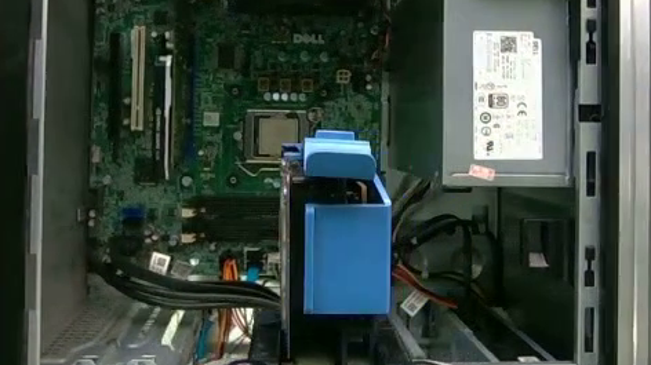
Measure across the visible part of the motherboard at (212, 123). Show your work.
Physical span ≈ 24.1 cm
Opposite edges: (93, 120), (379, 128)
Apparent span = √((379 − 93)² + (128 − 120)²) = 286 px
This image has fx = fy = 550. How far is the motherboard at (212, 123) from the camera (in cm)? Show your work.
Distance from the camera = focal length × physical span / apparent span = 550 × 24.1 / 286 = 46.3 cm
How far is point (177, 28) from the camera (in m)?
0.394
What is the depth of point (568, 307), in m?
0.339
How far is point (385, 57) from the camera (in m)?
0.471
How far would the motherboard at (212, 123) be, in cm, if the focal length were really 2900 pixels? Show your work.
Distance from the camera = focal length × physical span / apparent span = 2900 × 24.1 / 286 = 244.4 cm
